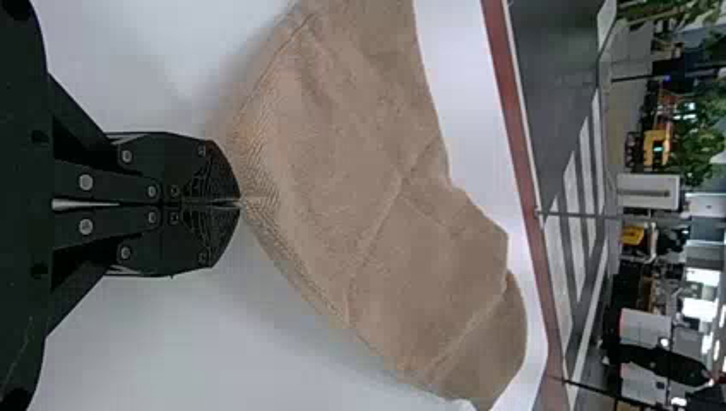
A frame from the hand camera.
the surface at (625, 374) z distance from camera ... 672.3 cm
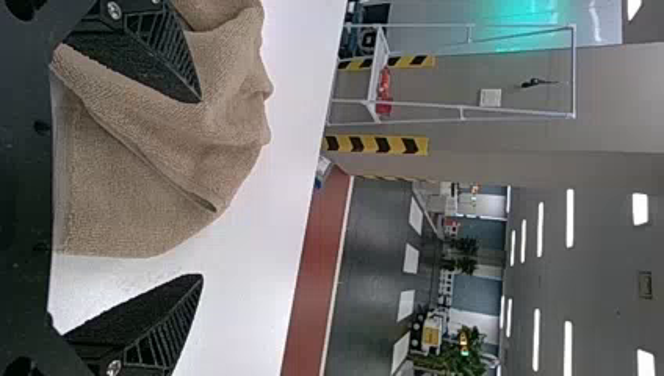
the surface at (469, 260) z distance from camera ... 1299.3 cm
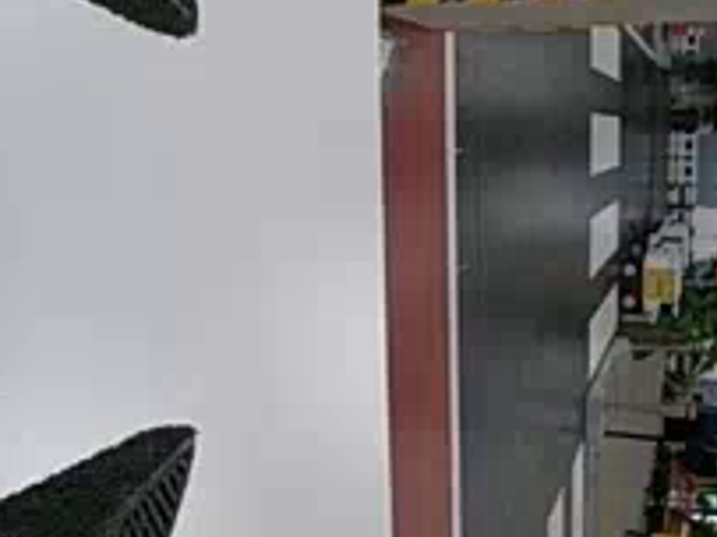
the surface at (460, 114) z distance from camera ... 325.0 cm
